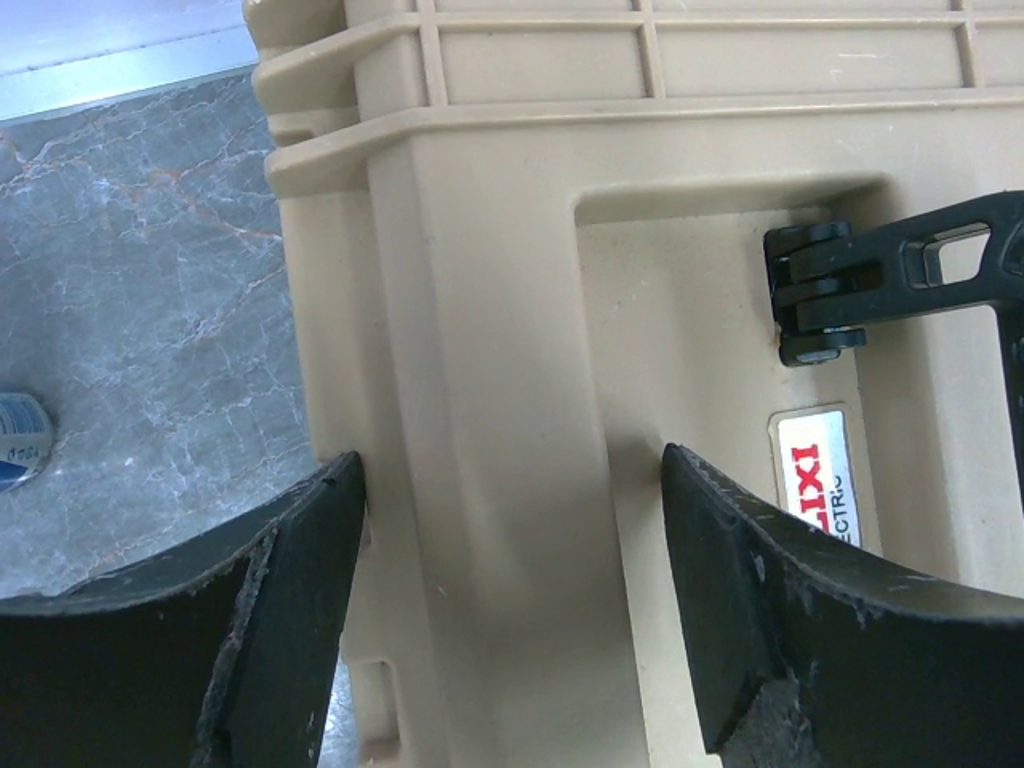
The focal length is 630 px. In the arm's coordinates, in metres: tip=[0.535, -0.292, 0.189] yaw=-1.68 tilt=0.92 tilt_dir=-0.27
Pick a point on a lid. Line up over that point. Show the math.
Lid: at (482, 240)
Spot straight below the gripper: (513, 468)
Error right in the picture ≈ -0.009 m
Error up in the picture ≈ 0.051 m
Picture right, in the arm's axes = (cos(yaw), sin(yaw)) = (cos(-1.68), sin(-1.68)) = (-0.109, -0.994)
Picture up, in the arm's axes = (-sin(yaw), cos(yaw)) = (0.994, -0.109)
Move = error right * picture right + error up * picture up = -0.009 * (-0.109, -0.994) + 0.051 * (0.994, -0.109) = (0.052, 0.003) m
New position = tip + move = (0.535, -0.292) + (0.052, 0.003) = (0.587, -0.289) m
Distance to move = sqrt(0.052^2 + 0.003^2) = 0.052 m
Lined up before the move (within 0.02 m)? 0.052 >= 0.02, so no
